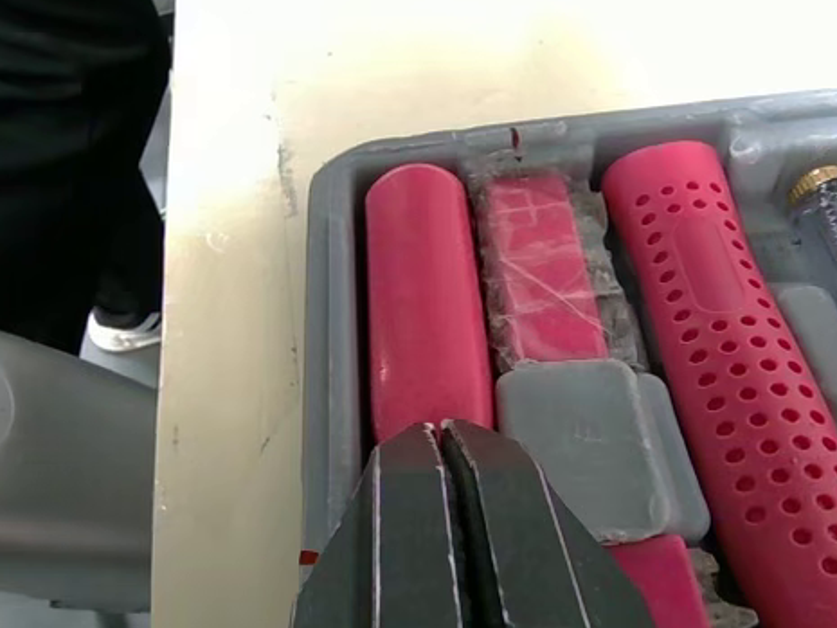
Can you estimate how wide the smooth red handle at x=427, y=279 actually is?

2.0 centimetres.

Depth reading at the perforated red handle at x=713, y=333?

11.4 centimetres.

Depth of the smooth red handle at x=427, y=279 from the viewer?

12.4 centimetres.

